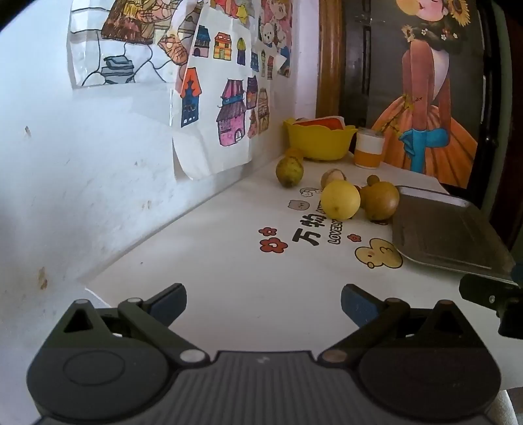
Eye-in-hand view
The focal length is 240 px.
Prompt: From the viewpoint of someone looking back toward the camera, is the larger brownish pear-shaped fruit at 379,200 left of the greenish-yellow oval fruit at 288,170?
Response: Yes

Prompt: If the larger brownish pear-shaped fruit at 379,200 were turned to face toward the greenish-yellow oval fruit at 288,170, which way would it face in the image, right or left?
Response: Left

Prompt: If you counted objects on each side of the photo's vertical midline, which side's count, right or left, would include the smooth round yellow fruit at 340,200?
Response: Right

